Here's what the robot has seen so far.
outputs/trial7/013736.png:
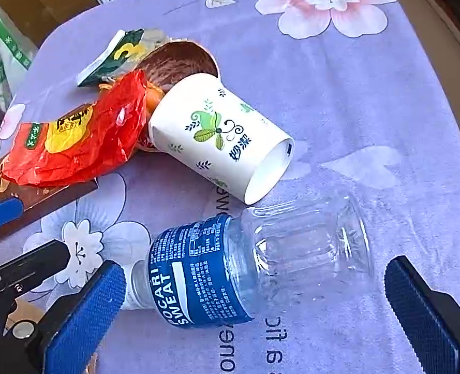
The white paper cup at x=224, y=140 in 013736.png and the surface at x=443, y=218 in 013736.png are 0.16 m apart.
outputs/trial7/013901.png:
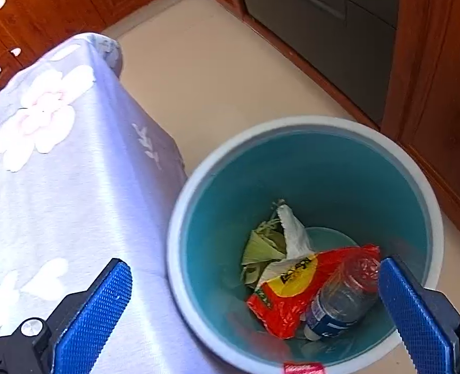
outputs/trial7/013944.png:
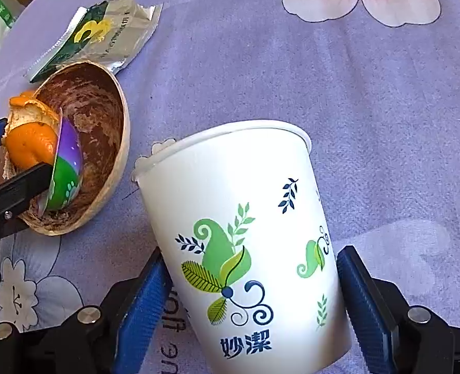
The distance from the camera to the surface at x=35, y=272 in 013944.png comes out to 0.19 m.
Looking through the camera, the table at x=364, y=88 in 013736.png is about 0.24 m away.
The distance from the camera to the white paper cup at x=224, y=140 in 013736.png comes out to 0.19 m.
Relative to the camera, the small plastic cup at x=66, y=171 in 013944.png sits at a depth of 0.16 m.
